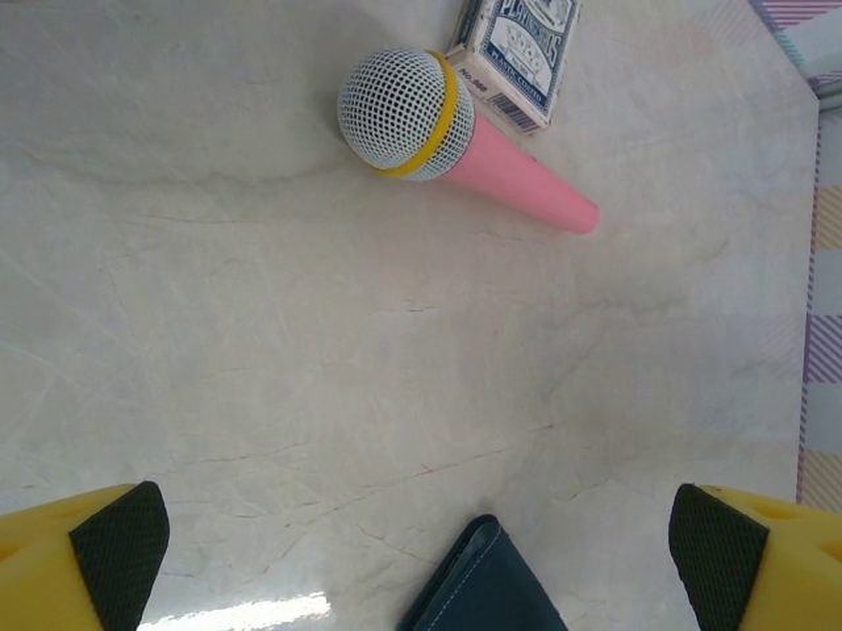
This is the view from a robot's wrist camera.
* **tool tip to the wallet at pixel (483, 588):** 20.9 centimeters
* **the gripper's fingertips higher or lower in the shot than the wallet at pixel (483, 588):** higher
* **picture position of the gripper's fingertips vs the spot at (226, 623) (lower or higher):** higher
